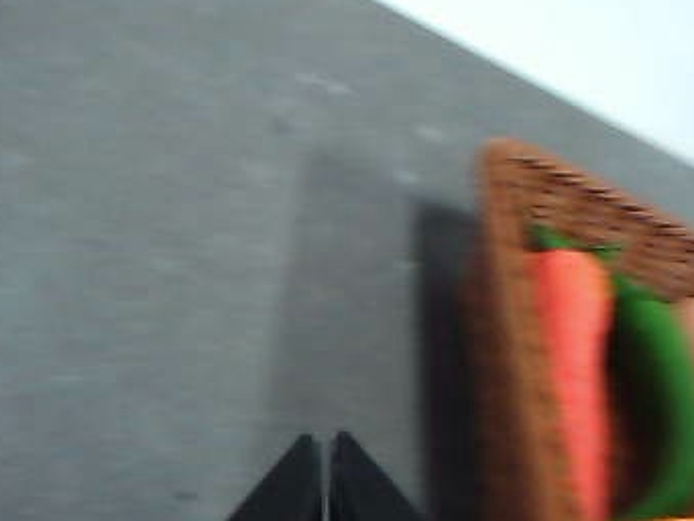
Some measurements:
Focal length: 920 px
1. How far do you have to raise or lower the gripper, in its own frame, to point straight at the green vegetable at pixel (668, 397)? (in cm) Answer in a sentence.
The gripper's vertical error to the green vegetable at pixel (668, 397), expressed in its own frame, is 12.2cm down.
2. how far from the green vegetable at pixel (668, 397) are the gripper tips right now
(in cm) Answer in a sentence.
The green vegetable at pixel (668, 397) is located 29.1cm from the end effector's fingertips.
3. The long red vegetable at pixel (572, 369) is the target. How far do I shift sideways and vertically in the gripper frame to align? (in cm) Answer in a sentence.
The sideways and vertical offset from the gripper's axis to the long red vegetable at pixel (572, 369) is 9.1cm right and 9.6cm down.
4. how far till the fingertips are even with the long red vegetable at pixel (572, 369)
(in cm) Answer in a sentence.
Projected onto the approach axis, the distance from the fingertips to the long red vegetable at pixel (572, 369) comes to 20.1cm.
